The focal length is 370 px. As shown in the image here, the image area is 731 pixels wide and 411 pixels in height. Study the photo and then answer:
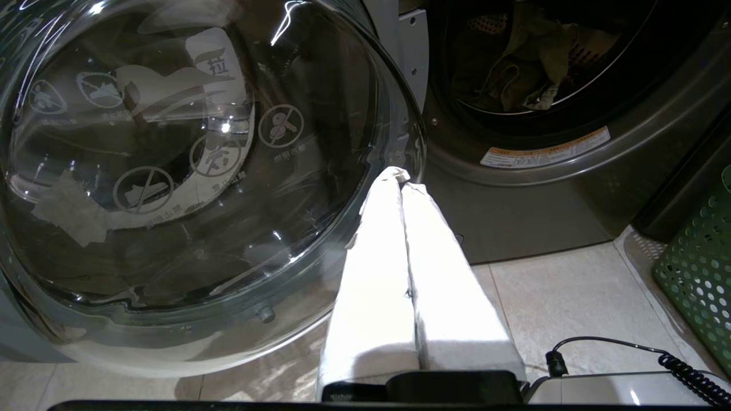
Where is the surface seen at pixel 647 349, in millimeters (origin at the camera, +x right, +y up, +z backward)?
(588, -287, -773)

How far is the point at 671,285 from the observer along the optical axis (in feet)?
2.661

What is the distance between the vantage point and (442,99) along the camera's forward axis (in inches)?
22.86

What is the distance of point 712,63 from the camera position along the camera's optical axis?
23.19 inches

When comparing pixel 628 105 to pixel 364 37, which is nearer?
pixel 364 37

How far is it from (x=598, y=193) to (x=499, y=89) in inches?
11.50

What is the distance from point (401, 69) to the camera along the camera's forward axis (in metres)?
0.431

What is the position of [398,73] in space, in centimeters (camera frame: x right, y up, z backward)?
(3.4, 14.9, -40.1)

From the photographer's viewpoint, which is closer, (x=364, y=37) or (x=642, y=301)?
(x=364, y=37)

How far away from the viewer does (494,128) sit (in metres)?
0.649

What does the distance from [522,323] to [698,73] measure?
557mm

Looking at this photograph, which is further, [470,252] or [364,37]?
[470,252]

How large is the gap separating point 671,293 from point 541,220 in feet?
1.098

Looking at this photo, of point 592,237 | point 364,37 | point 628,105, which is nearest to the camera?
point 364,37

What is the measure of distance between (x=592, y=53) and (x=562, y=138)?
18.1 cm

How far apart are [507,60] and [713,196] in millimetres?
444

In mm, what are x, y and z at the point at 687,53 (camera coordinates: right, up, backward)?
(503, 248, -580)

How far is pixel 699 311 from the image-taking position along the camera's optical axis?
2.459ft

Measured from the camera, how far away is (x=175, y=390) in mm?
770

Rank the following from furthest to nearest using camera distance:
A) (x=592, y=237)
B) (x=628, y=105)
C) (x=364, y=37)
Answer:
(x=592, y=237) → (x=628, y=105) → (x=364, y=37)

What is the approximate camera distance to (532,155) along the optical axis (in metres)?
0.693

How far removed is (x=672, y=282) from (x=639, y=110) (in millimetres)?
415

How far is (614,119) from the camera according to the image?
2.161ft
